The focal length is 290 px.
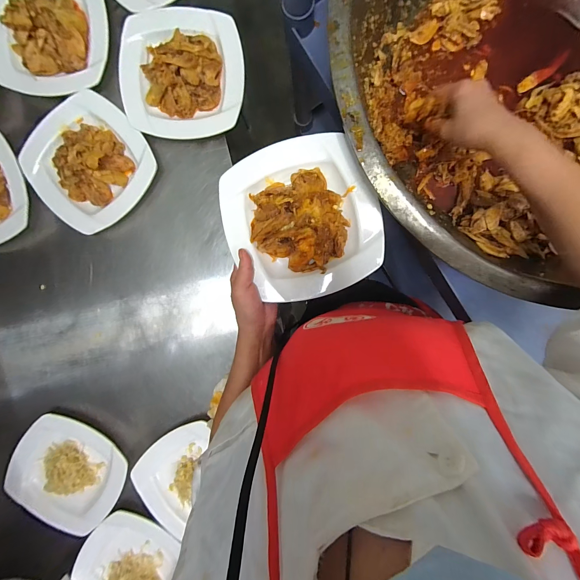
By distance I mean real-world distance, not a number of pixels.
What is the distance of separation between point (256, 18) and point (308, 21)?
915 mm

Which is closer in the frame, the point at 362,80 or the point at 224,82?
the point at 362,80

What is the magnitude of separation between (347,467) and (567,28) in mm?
694

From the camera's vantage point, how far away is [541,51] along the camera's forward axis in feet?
1.422

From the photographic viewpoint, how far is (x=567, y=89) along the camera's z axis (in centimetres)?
40.1

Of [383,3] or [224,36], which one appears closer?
[383,3]

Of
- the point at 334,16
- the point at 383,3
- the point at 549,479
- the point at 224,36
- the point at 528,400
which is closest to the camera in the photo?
the point at 549,479

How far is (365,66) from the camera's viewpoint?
40.9 cm

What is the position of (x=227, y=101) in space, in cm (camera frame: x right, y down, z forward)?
(-10.3, -31.6, 48.2)

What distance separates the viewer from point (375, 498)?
179 mm

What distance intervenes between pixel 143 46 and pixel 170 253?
341 mm

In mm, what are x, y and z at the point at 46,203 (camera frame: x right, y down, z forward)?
(-412, -148, 502)

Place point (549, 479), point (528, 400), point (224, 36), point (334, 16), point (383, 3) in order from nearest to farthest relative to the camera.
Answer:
point (549, 479) < point (528, 400) < point (334, 16) < point (383, 3) < point (224, 36)

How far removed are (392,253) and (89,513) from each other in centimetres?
88.5

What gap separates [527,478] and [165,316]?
1.733ft

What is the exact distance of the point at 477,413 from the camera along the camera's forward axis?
19.7 centimetres

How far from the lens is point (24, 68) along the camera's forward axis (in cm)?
47.7

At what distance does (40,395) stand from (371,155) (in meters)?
0.707

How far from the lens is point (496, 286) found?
0.333 metres

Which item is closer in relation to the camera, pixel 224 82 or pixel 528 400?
pixel 528 400

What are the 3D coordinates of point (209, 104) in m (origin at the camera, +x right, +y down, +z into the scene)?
(-0.136, -0.318, 0.495)

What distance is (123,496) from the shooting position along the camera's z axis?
608 millimetres

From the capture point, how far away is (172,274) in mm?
535
